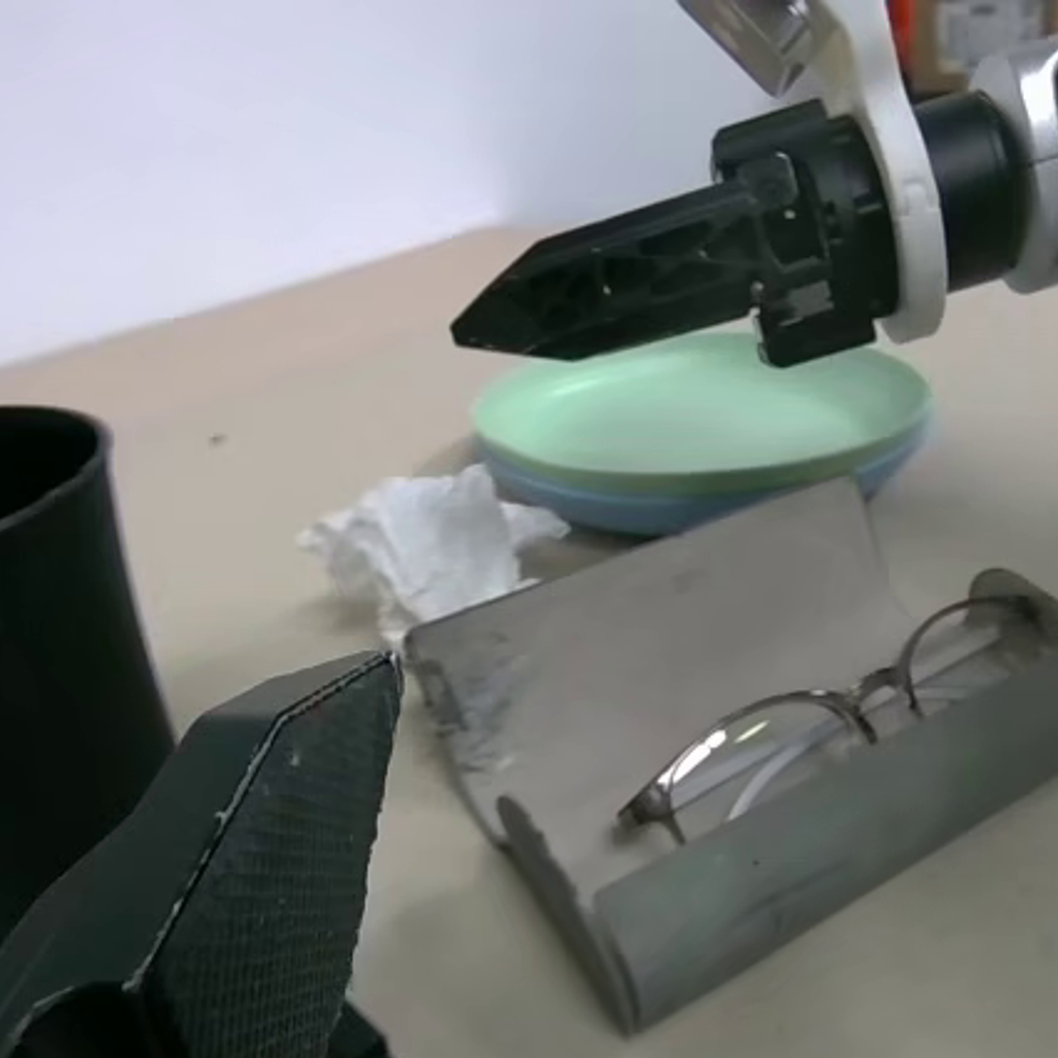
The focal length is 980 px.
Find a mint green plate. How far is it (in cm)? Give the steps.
Pixel: (845, 403)
Edge pixels: (478, 430), (929, 398)
Apparent span = sqrt((929 - 478)**2 + (430 - 398)**2) = 452 px
Physical span ~ 18.1 cm
Distance = focal length * physical span / apparent span = 980 * 18.1 / 452 = 39.2 cm
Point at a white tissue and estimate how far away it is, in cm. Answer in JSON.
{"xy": [428, 547], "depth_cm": 27.7}
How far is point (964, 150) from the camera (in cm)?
23.6
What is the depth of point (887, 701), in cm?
25.1
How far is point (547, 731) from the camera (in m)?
0.251
